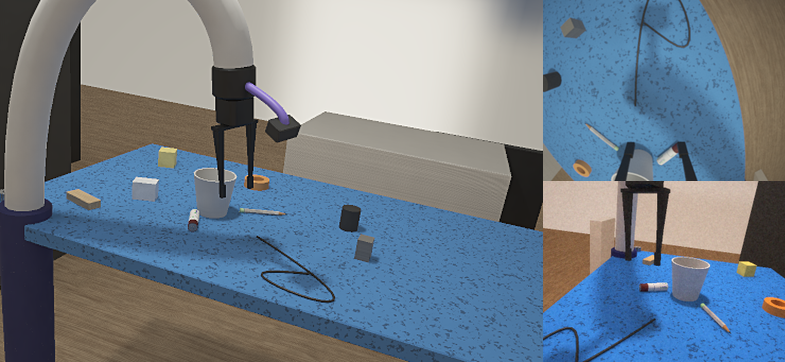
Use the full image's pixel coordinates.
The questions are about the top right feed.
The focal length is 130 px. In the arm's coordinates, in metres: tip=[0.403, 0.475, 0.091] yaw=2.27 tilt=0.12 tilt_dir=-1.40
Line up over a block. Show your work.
Block: at (573, 28)
Where the gripper would land: (660, 114)
Gap right in the image ≈ -0.142 m
Gap up in the image ≈ 0.168 m
Image right, in the arm's axes = (cos(yaw), sin(yaw)) = (cos(2.27), sin(2.27)) = (-0.644, 0.765)
Image up, in the arm's axes = (-sin(yaw), cos(yaw)) = (-0.765, -0.644)
Move = gap right · image right + gap up · image up = -0.142 · (-0.644, 0.765) + 0.168 · (-0.765, -0.644) = (-0.037, -0.217) m
Goal = tip + move = (0.403, 0.475) + (-0.037, -0.217) = (0.366, 0.258) m
Distance to move = √((-0.037)² + (-0.217)²) = 0.220 m
Already lined up (within 0.02 m)? 0.220 ≥ 0.02, so no
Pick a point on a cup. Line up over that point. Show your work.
Cup: at (640, 169)
Where the gripper would land: (660, 114)
Gap right in the image ≈ -0.030 m
Gap up in the image ≈ -0.082 m
Image right, in the arm's axes = (cos(yaw), sin(yaw)) = (cos(2.27), sin(2.27)) = (-0.644, 0.765)
Image up, in the arm's axes = (-sin(yaw), cos(yaw)) = (-0.765, -0.644)
Move = gap right · image right + gap up · image up = -0.030 · (-0.644, 0.765) + (-0.082) · (-0.765, -0.644) = (0.082, 0.030) m
Goal = tip + move = (0.403, 0.475) + (0.082, 0.030) = (0.485, 0.505) m
Distance to move = √(0.082² + 0.030²) = 0.087 m
Already lined up (within 0.02 m)? 0.087 ≥ 0.02, so no
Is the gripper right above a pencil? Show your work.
Pencil: at (602, 137)
Where the gripper would land: (660, 114)
Gap right in the image ≈ -0.128 m
Gap up in the image ≈ -0.061 m
Image right, in the arm's axes = (cos(yaw), sin(yaw)) = (cos(2.27), sin(2.27)) = (-0.644, 0.765)
Image up, in the arm's axes = (-sin(yaw), cos(yaw)) = (-0.765, -0.644)
Move = gap right · image right + gap up · image up = -0.128 · (-0.644, 0.765) + (-0.061) · (-0.765, -0.644) = (0.129, -0.059) m
Goal = tip + move = (0.403, 0.475) + (0.129, -0.059) = (0.532, 0.416) m
Distance to move = √(0.129² + (-0.059)²) = 0.142 m
Lined up (within 0.02 m)? 0.142 ≥ 0.02, so no
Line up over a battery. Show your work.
Battery: at (668, 155)
Where the gripper would land: (660, 114)
Gap right in the image ≈ 0.017 m
Gap up in the image ≈ -0.084 m
Image right, in the arm's axes = (cos(yaw), sin(yaw)) = (cos(2.27), sin(2.27)) = (-0.644, 0.765)
Image up, in the arm's axes = (-sin(yaw), cos(yaw)) = (-0.765, -0.644)
Move = gap right · image right + gap up · image up = 0.017 · (-0.644, 0.765) + (-0.084) · (-0.765, -0.644) = (0.053, 0.067) m
Goal = tip + move = (0.403, 0.475) + (0.053, 0.067) = (0.456, 0.542) m
Distance to move = √(0.053² + 0.067²) = 0.085 m
Already lined up (within 0.02 m)? 0.085 ≥ 0.02, so no
